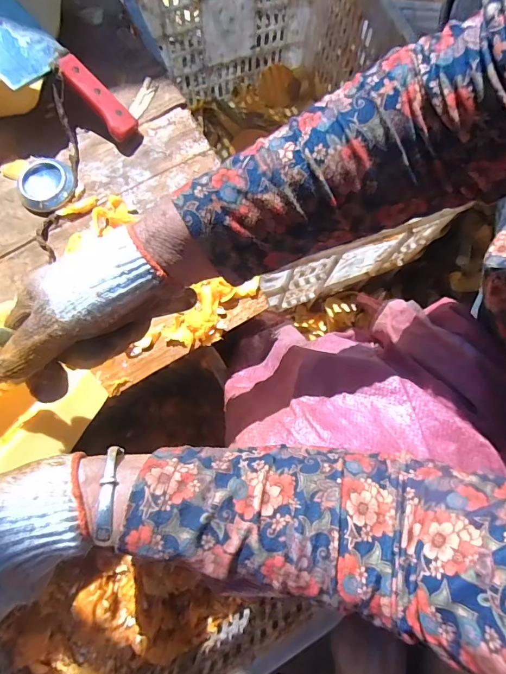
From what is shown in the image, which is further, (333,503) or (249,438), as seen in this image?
(249,438)

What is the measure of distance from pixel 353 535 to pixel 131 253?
213mm

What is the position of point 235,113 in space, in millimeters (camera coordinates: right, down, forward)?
(-34, -439, 798)

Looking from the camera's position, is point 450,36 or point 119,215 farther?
point 119,215

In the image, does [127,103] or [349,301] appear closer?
[127,103]

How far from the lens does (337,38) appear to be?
0.69 metres

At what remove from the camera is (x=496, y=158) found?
23.2 cm

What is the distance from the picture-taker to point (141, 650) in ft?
1.73

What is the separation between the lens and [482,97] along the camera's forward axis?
0.21m

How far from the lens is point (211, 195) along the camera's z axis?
0.25 m

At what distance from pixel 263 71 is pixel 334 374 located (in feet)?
2.33

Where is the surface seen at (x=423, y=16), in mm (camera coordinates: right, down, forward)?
(242, -454, 576)

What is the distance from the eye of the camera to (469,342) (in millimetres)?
371

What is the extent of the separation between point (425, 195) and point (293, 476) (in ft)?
0.67

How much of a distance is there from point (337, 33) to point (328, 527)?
2.518 feet

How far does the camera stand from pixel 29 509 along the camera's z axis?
8.17 inches

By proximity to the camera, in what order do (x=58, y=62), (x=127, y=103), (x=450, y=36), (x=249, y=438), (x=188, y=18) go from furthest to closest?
(x=188, y=18) > (x=127, y=103) > (x=58, y=62) > (x=249, y=438) > (x=450, y=36)

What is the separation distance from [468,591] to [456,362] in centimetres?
21.6

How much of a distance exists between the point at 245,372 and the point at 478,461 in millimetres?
231

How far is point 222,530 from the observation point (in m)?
0.23

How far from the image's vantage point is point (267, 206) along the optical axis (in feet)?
0.83

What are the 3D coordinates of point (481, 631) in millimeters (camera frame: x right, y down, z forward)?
(106, 137, 189)

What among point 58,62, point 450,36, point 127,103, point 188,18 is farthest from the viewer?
point 188,18
